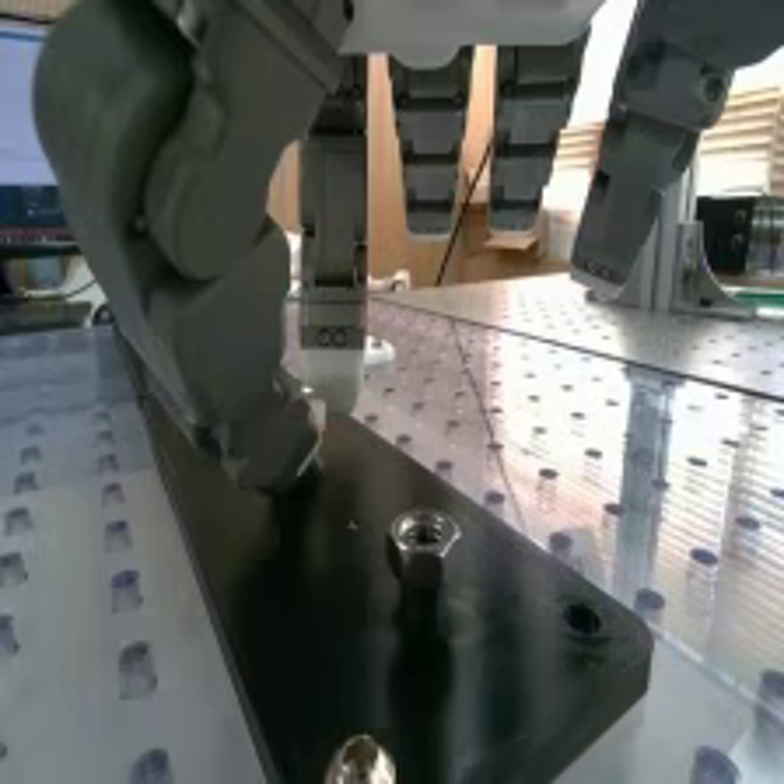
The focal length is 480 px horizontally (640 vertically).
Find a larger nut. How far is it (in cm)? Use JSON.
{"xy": [421, 544], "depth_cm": 9.4}
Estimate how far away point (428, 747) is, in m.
0.071
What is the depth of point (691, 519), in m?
0.135
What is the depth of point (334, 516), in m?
0.127
